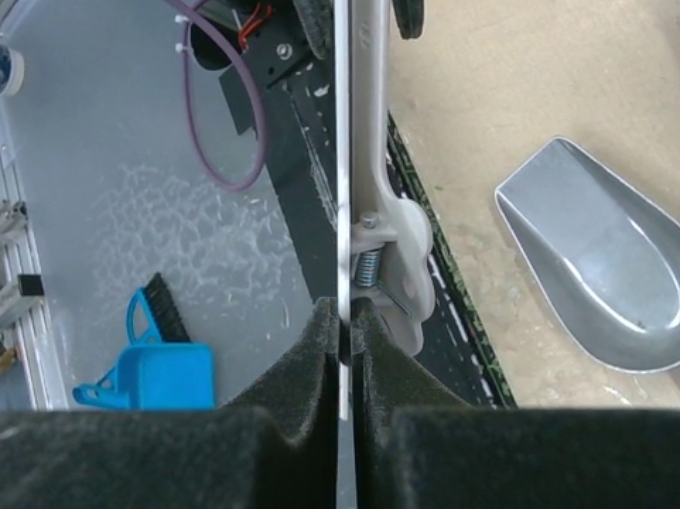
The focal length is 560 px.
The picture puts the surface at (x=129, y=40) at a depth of 24.1 in.
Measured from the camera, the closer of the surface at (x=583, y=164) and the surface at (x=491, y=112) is the surface at (x=583, y=164).
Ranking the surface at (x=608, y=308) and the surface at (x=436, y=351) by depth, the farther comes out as the surface at (x=436, y=351).
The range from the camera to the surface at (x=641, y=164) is 12.6 in.
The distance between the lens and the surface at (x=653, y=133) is 12.5 in.
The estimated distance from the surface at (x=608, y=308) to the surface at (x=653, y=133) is 4.2 in.
